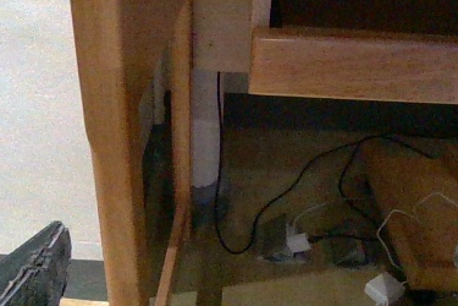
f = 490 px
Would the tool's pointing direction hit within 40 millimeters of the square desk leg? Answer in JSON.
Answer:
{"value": false}
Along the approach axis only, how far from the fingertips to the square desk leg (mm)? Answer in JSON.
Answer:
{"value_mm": 295}
